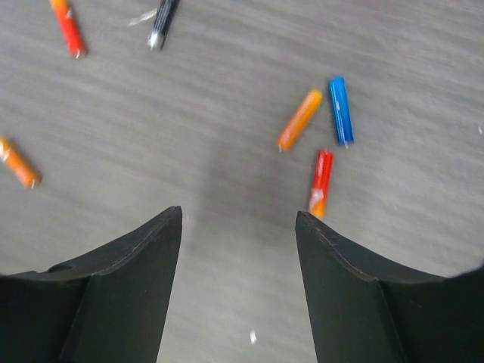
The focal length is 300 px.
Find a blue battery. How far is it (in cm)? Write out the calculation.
Pixel: (342, 115)
Edge pixels: (335, 77), (346, 145)
Apparent size = √((346 - 335)² + (145 - 77)²) = 69 px
Physical size ≈ 4.3 cm
Distance from the camera = focal length × physical size / apparent size = 300 × 4.3 / 69 = 18.7 cm
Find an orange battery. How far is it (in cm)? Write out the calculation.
Pixel: (311, 102)
Edge pixels: (280, 149), (319, 90)
Apparent size = √((319 - 280)² + (149 - 90)²) = 71 px
Physical size ≈ 4.4 cm
Distance from the camera = focal length × physical size / apparent size = 300 × 4.4 / 71 = 18.6 cm
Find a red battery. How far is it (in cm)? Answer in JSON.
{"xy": [325, 156], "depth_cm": 18.8}
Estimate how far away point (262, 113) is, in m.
0.200
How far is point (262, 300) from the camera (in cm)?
20.7
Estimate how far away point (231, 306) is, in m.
0.210
